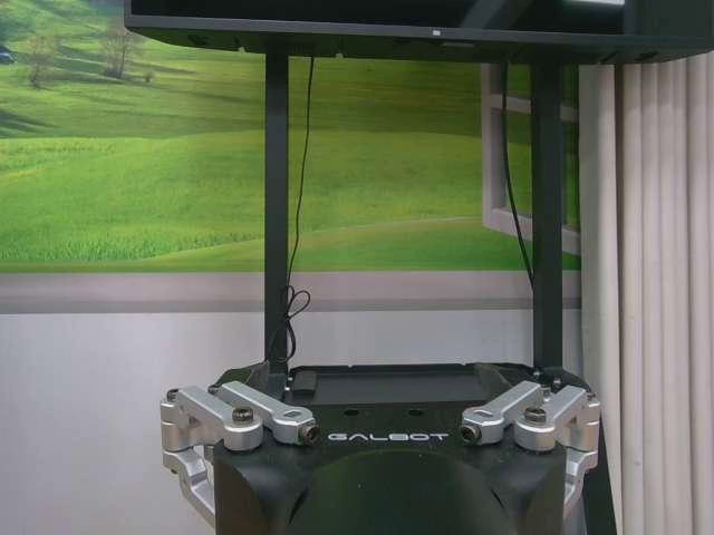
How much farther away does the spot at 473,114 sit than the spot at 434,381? Seen from the camera, the spot at 473,114 lies further off than the spot at 434,381 by about 16.4 centimetres.
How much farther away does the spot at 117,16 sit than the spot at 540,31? Seen from the camera, the spot at 117,16 lies further off than the spot at 540,31 by about 22.3 centimetres.
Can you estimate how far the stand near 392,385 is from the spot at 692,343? Measured point to point, the spot at 692,343 and the stand near 392,385 are 58.6 centimetres apart.
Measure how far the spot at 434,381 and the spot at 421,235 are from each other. The distance of the spot at 434,381 from the spot at 421,235 is about 32.1 centimetres.
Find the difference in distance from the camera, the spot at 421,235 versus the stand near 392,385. Along the optical axis, the spot at 421,235 is offset behind the stand near 392,385 by 17.4 centimetres.
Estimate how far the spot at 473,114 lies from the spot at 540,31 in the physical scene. The segment joining the spot at 540,31 and the spot at 473,114 has a length of 25.6 centimetres.
